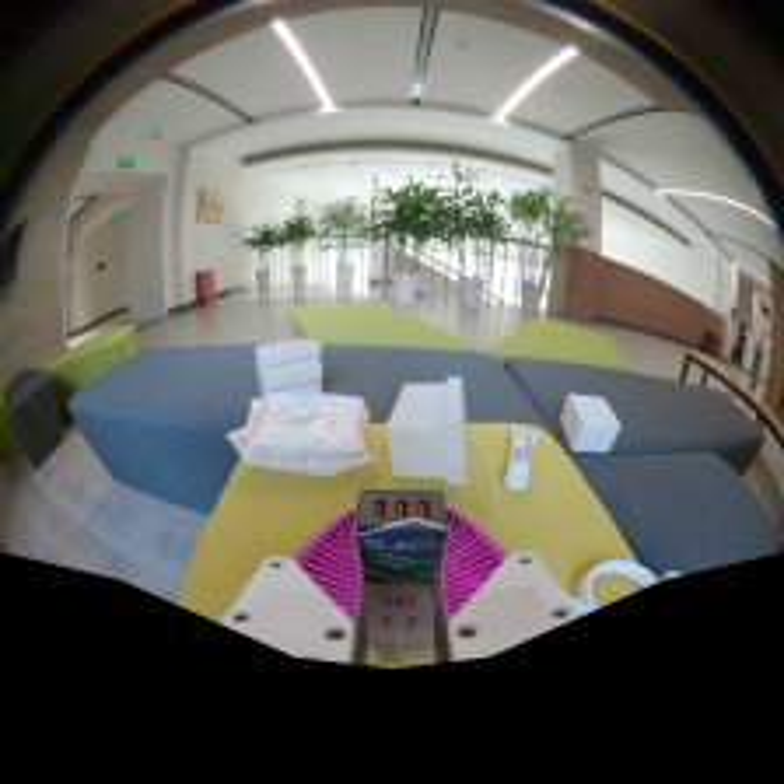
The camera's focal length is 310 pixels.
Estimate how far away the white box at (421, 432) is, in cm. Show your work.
Physical span ≈ 7.0 cm
Endpoints: (390, 432), (463, 432)
Span in pixels = 463 - 390 = 73 px
Depth = focal length · physical span / span in pixels = 310 · 7.0 / 73 = 29.7 cm
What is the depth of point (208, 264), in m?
4.318
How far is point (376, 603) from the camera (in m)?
0.145
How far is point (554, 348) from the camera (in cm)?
102.4
